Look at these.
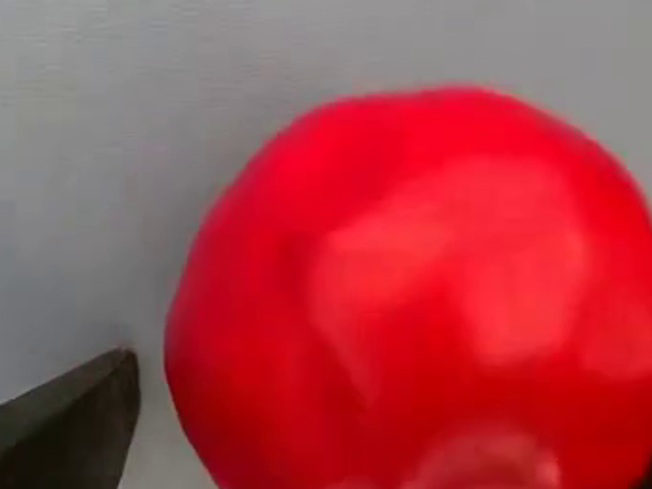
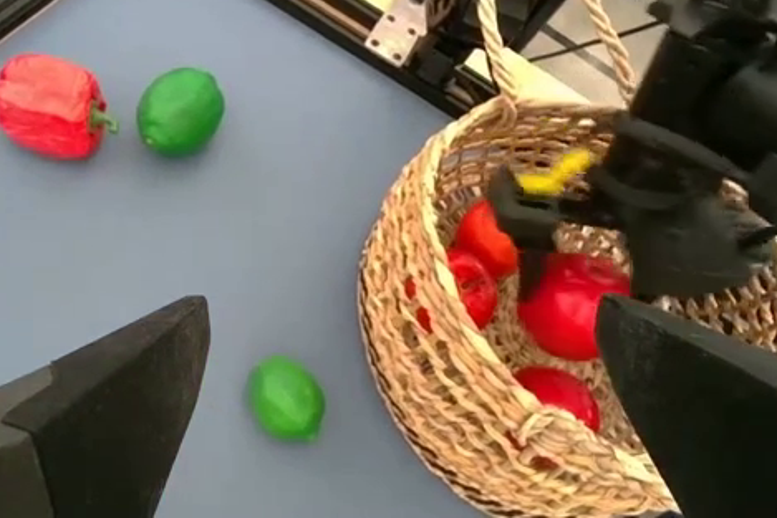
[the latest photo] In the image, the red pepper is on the left.
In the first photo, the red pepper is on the right.
